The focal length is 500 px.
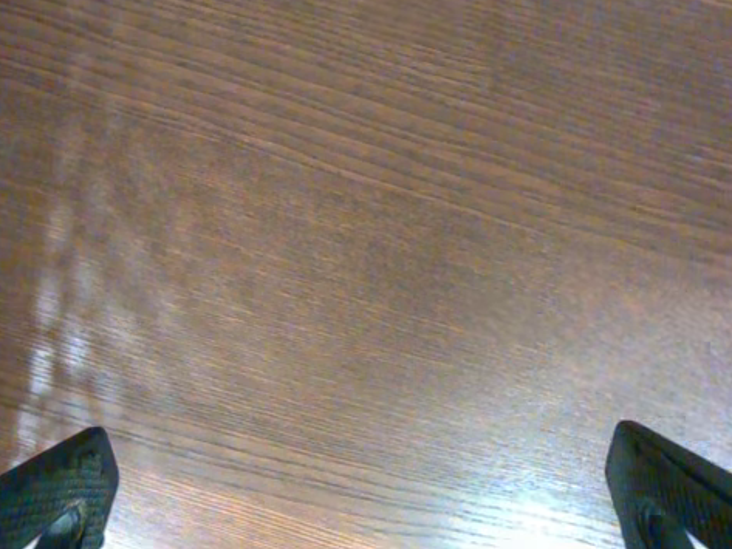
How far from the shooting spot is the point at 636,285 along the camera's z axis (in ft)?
0.737

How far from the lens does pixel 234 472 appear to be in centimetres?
26.1

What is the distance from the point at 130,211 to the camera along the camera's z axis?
239mm

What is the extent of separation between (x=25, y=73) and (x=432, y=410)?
249 mm

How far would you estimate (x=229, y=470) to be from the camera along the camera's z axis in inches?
10.27

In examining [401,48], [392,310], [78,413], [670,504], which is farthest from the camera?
[78,413]

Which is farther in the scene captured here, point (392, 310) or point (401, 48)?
point (392, 310)

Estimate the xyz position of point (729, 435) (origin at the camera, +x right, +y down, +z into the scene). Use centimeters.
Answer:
(17.1, 7.6, 23.4)

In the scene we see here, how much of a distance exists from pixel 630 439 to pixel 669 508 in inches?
0.50

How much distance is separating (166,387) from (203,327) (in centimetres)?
3.9

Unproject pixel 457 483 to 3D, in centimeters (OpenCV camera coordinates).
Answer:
(4.6, 10.5, 25.1)

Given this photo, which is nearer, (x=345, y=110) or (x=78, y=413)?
(x=345, y=110)

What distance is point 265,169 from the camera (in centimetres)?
23.0

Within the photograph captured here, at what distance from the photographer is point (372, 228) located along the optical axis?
0.230 meters

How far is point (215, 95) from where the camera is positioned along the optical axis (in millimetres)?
225

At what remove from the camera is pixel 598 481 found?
24.4 cm

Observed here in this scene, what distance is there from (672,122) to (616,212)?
4.3cm

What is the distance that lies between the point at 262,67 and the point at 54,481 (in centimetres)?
19.0

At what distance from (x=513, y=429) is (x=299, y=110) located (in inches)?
7.09

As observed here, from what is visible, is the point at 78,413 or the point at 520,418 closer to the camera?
the point at 520,418

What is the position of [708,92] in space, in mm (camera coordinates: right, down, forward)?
(142, -76, 207)

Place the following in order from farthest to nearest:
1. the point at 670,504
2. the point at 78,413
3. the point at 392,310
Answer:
the point at 78,413 > the point at 392,310 > the point at 670,504

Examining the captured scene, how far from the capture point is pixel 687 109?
0.686ft
